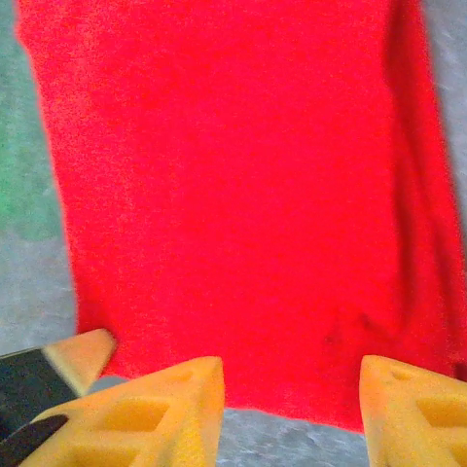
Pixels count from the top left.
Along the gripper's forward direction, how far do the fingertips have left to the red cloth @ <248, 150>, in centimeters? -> Approximately 9.1 cm.
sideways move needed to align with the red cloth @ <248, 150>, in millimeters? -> Left 18 mm.
